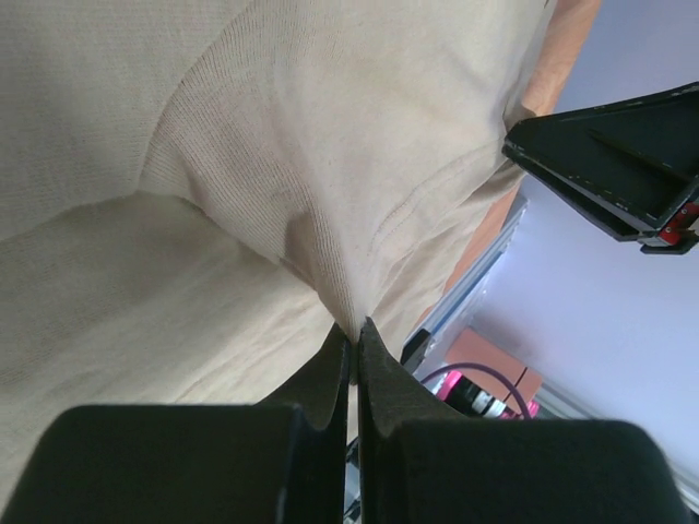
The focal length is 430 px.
Not the pixel distance, the real one: how far is the spot at (150,167) from the spot at (256,195)?
about 2.7 cm
How far is the spot at (184,325) from me, looking through this camera?
about 11.7 cm
What distance separates the spot at (150,167) from the camera?
about 8.0 cm
What's the camera's distance to the spot at (181,249)?
about 10.1 cm
What distance is the spot at (252,444) from the camera at?
about 3.1 cm
